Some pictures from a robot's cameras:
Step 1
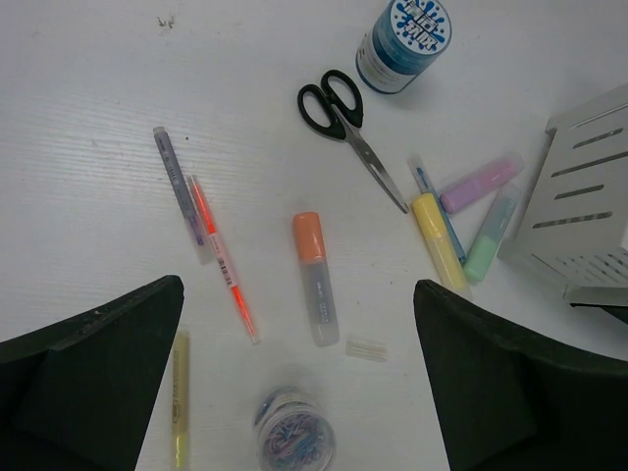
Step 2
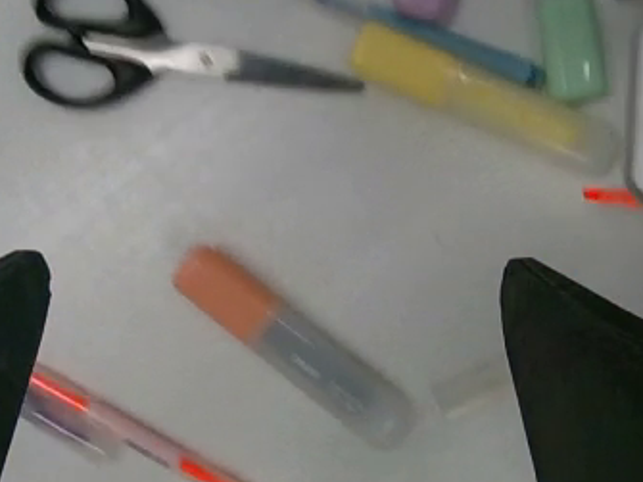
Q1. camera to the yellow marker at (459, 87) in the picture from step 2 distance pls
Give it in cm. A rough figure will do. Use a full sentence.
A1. From the lens, the yellow marker at (459, 87) in the picture from step 2 is about 31 centimeters away.

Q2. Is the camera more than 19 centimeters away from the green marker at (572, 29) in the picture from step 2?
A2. yes

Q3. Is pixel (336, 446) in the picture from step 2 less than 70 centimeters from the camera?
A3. yes

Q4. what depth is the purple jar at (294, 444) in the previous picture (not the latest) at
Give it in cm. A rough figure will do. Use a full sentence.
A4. The range from the camera to the purple jar at (294, 444) in the previous picture (not the latest) is 29 centimeters.

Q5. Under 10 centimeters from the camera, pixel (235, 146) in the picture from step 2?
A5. no

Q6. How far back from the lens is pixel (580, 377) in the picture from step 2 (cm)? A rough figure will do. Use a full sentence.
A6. Seen from the camera, pixel (580, 377) in the picture from step 2 lies at a depth of 11 centimeters.

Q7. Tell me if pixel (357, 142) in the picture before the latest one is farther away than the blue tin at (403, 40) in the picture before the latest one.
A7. yes

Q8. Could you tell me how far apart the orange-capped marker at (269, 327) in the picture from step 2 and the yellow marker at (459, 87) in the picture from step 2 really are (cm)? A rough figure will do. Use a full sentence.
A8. In the real scene, the orange-capped marker at (269, 327) in the picture from step 2 and the yellow marker at (459, 87) in the picture from step 2 are separated by 13 centimeters, point to point.

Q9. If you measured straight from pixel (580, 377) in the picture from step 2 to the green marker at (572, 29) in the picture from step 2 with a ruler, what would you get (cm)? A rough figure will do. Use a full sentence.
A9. The distance from pixel (580, 377) in the picture from step 2 to the green marker at (572, 29) in the picture from step 2 is 23 centimeters.

